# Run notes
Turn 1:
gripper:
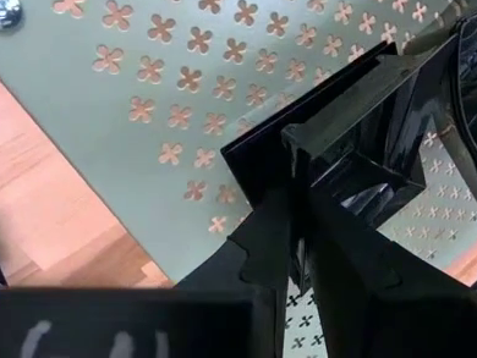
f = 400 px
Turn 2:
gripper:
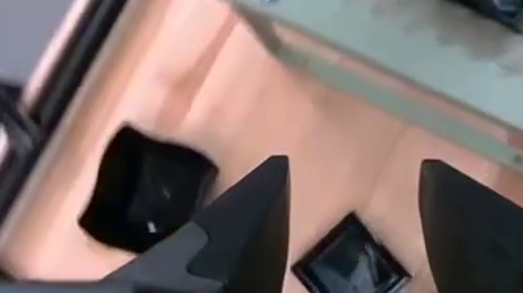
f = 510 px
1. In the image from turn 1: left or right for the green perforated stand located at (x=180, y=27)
Left.
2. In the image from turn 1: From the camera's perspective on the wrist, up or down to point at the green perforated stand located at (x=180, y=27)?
Up.
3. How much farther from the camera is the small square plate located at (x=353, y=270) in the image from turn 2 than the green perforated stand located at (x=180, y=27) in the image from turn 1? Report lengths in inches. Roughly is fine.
10 in.
